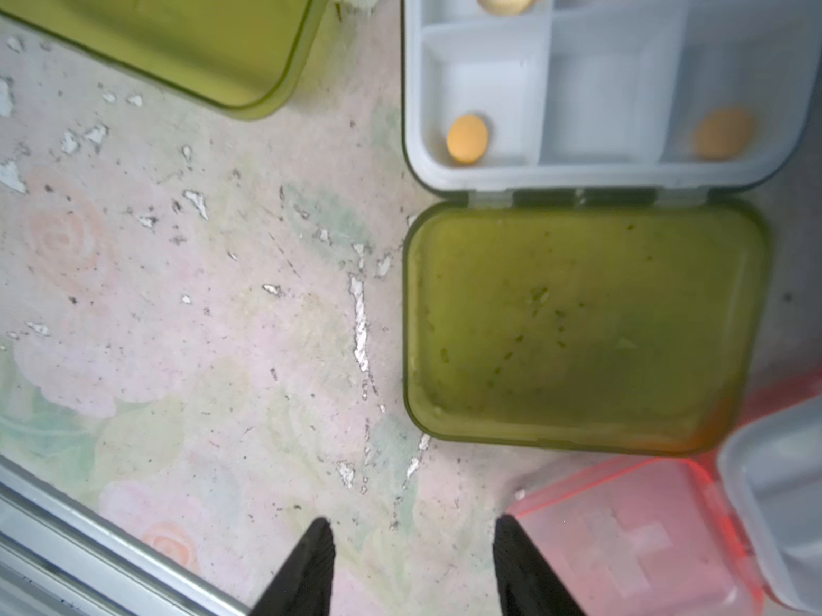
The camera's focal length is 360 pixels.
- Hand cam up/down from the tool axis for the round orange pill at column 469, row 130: Up
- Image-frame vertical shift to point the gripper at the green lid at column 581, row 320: Up
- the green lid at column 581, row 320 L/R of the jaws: Right
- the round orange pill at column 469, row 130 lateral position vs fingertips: Right by 18mm
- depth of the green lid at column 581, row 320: 115mm
